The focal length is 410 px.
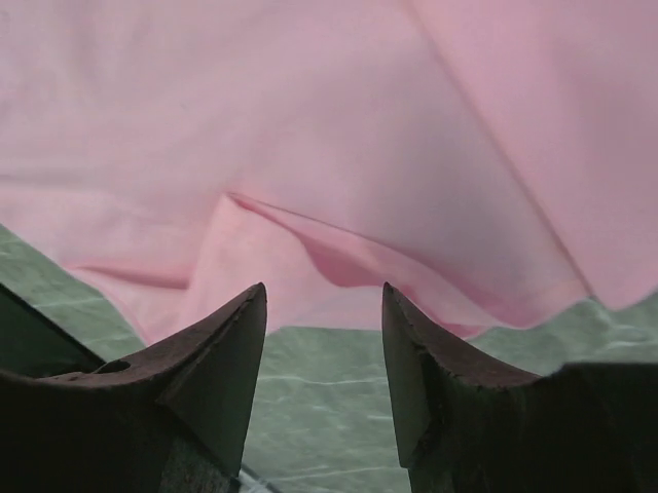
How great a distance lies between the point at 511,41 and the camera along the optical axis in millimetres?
169

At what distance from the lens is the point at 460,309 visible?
252 mm

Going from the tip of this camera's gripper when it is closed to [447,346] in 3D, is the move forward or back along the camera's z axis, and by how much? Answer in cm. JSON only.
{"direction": "back", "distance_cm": 6.0}

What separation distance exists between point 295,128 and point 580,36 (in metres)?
0.128

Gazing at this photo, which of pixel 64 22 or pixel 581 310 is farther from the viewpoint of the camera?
pixel 581 310

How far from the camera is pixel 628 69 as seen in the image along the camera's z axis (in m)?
0.173

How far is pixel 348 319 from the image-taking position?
26.2 cm

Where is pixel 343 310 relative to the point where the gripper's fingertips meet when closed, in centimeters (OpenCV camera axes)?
(1.0, 2.4, 10.9)

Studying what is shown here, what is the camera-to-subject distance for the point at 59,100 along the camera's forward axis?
193 mm

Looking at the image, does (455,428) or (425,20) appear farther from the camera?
(425,20)

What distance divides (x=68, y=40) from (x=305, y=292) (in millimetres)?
173

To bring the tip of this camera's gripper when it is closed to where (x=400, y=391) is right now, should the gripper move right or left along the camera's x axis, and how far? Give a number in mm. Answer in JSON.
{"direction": "right", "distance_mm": 22}

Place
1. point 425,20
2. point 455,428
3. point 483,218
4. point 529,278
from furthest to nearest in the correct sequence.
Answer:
point 529,278, point 483,218, point 425,20, point 455,428

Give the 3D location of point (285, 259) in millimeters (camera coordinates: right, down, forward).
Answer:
(-30, 9, 238)

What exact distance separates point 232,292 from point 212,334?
16.2 centimetres

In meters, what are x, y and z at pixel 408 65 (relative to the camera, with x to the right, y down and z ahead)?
(0.031, -0.079, 0.176)

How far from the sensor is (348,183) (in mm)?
209

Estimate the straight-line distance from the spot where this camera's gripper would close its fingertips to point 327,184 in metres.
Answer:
0.079

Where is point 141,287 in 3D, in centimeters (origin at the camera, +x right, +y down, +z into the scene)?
(-12.5, 2.7, 25.7)

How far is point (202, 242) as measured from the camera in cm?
23.5

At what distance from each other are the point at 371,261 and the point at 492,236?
0.069 m

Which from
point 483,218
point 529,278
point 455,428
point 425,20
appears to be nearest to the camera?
point 455,428

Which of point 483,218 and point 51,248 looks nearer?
point 483,218

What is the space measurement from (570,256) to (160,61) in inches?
9.19

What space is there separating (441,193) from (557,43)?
81 mm

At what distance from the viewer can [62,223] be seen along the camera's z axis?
233 mm

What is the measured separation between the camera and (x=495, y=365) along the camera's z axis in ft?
0.256
